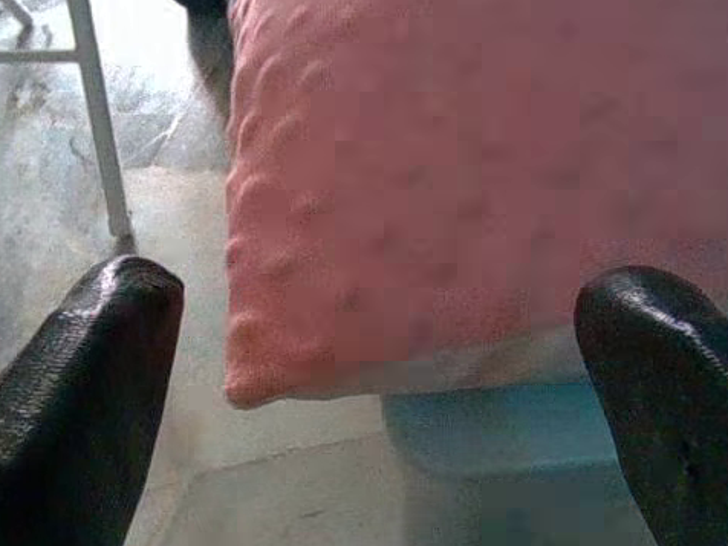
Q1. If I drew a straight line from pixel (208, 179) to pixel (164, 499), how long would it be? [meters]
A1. 0.350

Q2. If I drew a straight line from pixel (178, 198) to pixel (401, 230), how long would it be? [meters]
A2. 0.582

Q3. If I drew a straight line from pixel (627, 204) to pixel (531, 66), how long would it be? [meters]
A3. 0.044

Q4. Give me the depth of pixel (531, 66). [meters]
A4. 0.163

